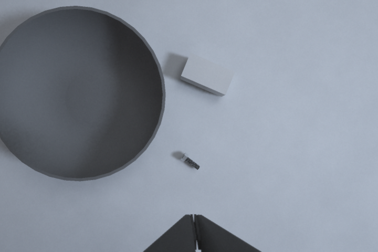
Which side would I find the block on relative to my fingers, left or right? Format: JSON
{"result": "right"}
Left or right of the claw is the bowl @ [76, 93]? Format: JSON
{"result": "left"}
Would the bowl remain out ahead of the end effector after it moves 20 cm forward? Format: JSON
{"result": false}
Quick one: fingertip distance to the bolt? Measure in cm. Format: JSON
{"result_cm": 11.7}
